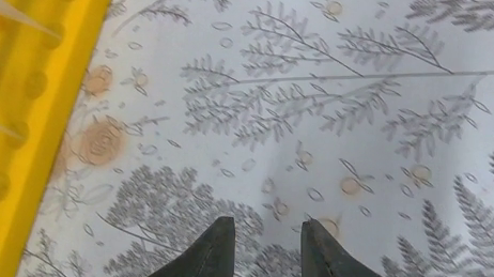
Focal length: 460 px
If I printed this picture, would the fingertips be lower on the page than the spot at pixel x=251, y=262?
no
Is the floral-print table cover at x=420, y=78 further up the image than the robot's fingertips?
yes
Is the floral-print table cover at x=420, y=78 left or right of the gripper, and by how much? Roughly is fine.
right 3 inches
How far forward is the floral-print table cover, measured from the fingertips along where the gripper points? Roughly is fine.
about 4 inches
